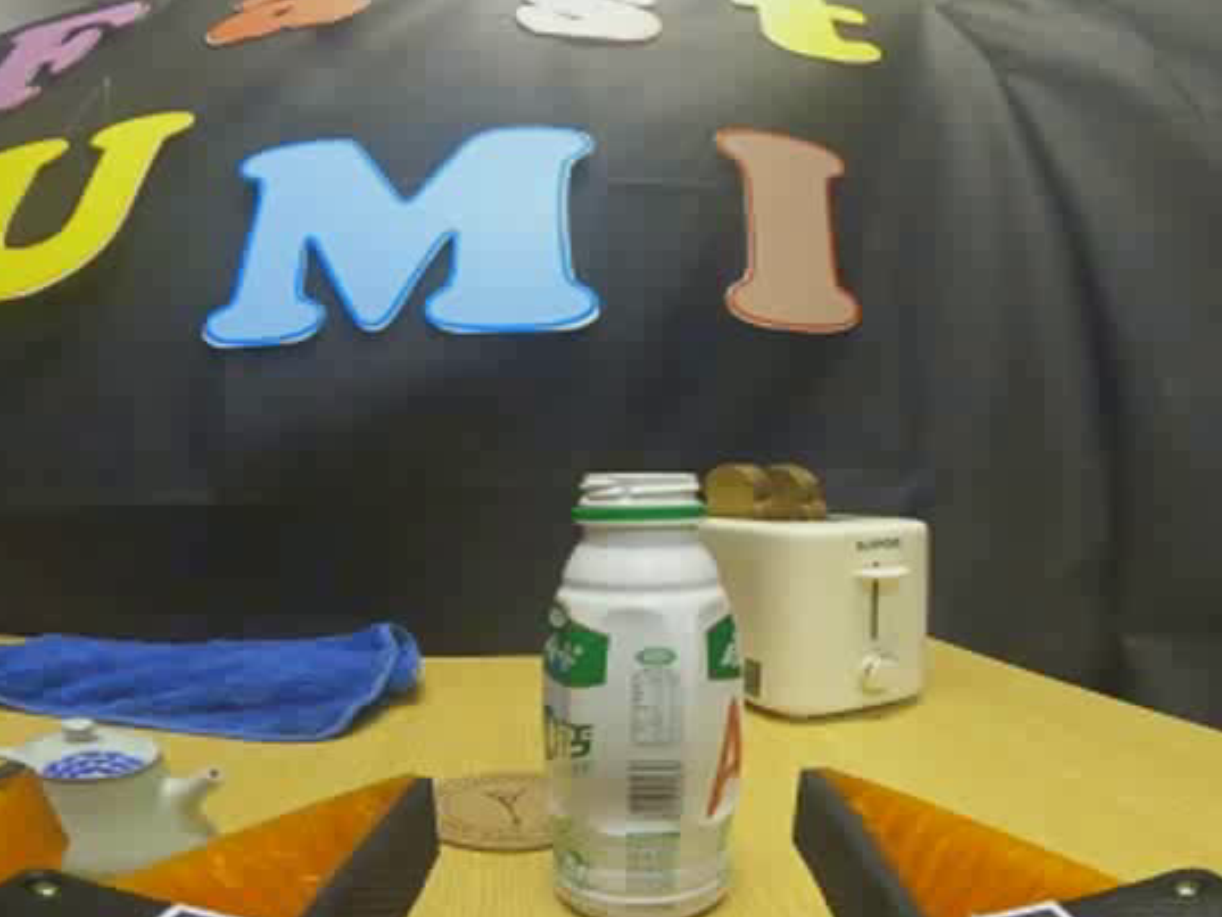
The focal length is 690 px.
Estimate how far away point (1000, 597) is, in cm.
66.0
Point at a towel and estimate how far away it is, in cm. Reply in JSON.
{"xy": [233, 690], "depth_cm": 44.0}
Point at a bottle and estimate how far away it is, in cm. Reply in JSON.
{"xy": [647, 649], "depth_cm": 21.1}
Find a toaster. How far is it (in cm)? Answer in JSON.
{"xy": [818, 576], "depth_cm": 44.1}
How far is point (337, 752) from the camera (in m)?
0.406
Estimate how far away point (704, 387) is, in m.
0.624
